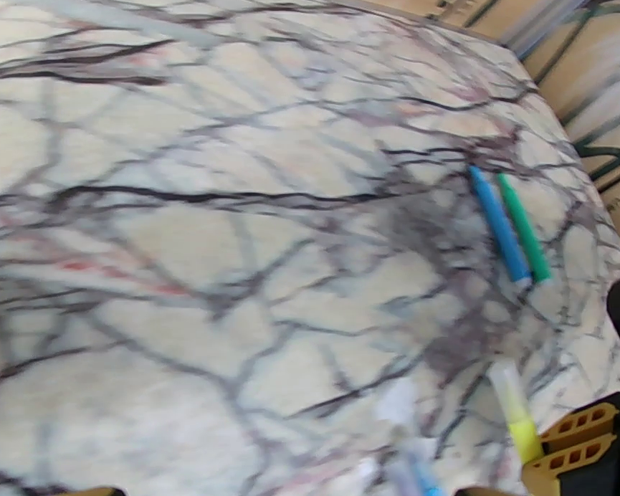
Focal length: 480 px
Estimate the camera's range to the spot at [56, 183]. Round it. 9 in
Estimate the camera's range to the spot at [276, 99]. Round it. 13 in
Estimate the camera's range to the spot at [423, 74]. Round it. 18 in
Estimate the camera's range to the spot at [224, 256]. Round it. 10 in
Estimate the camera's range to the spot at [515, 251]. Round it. 15 in
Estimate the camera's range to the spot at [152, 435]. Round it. 8 in
